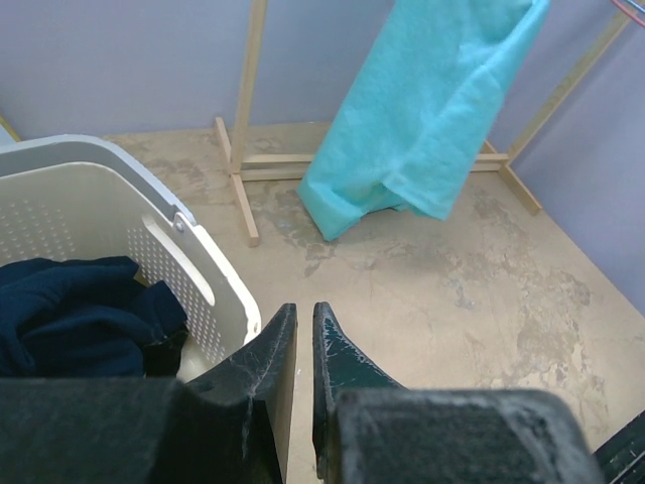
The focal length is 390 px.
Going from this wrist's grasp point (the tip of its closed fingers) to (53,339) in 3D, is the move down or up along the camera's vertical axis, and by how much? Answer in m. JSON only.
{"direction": "down", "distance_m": 0.033}

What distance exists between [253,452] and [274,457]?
0.100ft

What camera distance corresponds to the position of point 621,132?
0.72 m

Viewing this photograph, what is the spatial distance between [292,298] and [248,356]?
44.1 centimetres

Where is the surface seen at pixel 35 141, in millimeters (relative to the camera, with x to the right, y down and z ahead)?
(-244, -87, 324)

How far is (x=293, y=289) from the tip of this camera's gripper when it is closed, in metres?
0.40

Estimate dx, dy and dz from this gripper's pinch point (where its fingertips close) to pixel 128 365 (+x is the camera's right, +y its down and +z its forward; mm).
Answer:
(-143, 66, 147)

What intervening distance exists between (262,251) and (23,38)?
15.68 inches

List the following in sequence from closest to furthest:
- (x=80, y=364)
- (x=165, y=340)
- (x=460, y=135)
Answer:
(x=80, y=364)
(x=165, y=340)
(x=460, y=135)

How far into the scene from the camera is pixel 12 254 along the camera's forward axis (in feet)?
1.20

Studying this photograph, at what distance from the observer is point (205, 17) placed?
0.56 m

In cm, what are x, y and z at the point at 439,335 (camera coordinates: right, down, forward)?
(16.1, 12.9, 56.0)

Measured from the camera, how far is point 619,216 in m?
0.75

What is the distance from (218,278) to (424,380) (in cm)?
32.9

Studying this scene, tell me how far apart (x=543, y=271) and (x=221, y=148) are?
2.023 ft

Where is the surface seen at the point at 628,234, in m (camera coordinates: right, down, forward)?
(0.579, -0.021, 0.745)

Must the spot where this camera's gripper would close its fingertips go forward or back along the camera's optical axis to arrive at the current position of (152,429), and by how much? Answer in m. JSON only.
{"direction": "back", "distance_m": 0.112}

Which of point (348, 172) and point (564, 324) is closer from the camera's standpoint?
point (348, 172)

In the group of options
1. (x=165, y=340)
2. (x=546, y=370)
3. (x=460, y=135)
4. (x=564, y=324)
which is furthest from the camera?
(x=564, y=324)

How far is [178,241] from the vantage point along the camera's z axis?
348mm

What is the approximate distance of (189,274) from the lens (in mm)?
356

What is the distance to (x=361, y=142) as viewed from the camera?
51.8cm

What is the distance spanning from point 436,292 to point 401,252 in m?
0.09

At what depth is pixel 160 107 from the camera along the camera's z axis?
0.63 m

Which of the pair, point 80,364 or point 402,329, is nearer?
point 80,364

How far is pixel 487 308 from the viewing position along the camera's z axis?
61.7cm

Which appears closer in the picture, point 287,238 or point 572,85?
point 287,238
